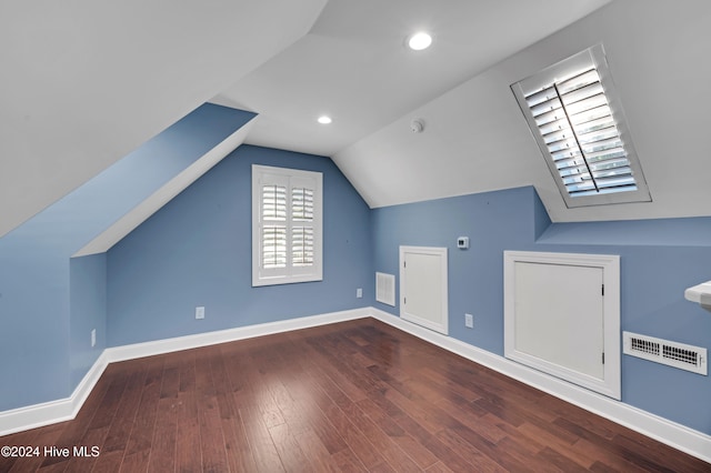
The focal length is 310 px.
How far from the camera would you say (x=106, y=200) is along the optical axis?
220 cm

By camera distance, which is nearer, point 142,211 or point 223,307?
point 142,211

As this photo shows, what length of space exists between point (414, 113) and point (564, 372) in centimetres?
248

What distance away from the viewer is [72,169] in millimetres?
1228

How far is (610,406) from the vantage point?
6.97 feet

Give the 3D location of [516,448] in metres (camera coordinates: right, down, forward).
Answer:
(0.96, 1.27, 1.83)

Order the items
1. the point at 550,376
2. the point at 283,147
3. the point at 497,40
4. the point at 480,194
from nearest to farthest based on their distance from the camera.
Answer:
1. the point at 497,40
2. the point at 550,376
3. the point at 480,194
4. the point at 283,147

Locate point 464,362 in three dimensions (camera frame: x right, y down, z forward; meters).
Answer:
(1.09, 1.26, 3.04)

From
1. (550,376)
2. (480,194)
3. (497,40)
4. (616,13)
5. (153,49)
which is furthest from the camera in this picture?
(480,194)

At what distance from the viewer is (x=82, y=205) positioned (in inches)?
84.1

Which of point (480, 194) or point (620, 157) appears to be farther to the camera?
point (480, 194)

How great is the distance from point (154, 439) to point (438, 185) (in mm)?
3227

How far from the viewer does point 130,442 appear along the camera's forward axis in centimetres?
190

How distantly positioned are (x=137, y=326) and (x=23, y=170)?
2731 millimetres

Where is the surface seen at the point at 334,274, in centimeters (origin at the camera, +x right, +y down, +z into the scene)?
(-30, 56, 444)

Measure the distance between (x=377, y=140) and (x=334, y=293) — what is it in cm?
222

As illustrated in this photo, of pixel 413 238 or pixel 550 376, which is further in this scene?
pixel 413 238

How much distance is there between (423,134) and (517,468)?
2.59 meters

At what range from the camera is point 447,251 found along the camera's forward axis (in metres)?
3.46

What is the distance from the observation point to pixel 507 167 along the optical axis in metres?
2.63

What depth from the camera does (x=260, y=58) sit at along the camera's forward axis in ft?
5.35

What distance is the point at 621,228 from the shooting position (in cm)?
221

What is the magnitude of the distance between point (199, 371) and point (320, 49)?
290 centimetres
